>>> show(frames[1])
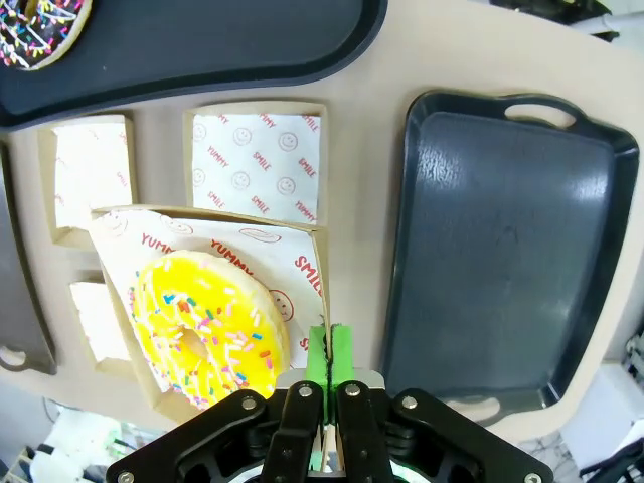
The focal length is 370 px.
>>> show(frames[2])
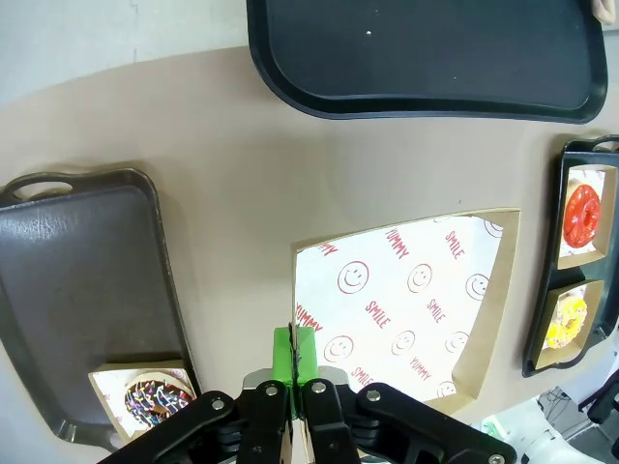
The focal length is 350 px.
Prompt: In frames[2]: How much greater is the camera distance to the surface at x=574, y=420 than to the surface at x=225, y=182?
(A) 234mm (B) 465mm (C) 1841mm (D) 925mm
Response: C

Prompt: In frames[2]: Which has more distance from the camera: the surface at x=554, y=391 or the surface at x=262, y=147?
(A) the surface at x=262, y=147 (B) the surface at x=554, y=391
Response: B

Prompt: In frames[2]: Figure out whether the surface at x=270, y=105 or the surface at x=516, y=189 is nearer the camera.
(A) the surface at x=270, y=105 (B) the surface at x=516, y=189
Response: A

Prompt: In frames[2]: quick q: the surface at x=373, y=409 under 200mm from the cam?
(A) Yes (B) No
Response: A

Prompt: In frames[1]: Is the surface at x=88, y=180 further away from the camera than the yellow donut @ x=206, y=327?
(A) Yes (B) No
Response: A

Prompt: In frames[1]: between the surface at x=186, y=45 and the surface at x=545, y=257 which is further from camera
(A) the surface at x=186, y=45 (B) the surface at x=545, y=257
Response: B

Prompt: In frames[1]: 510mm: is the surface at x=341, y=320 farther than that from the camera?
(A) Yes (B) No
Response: B

